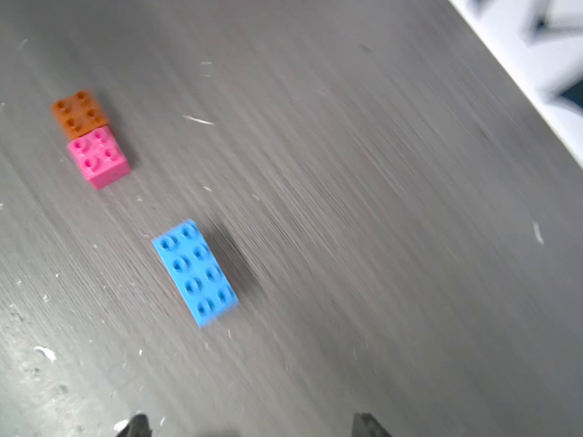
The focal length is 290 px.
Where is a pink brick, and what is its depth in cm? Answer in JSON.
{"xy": [95, 149], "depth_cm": 22.7}
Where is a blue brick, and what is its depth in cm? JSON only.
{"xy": [182, 249], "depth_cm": 20.2}
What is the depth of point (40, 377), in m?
0.213
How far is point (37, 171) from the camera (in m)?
0.240
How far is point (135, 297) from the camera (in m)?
0.231
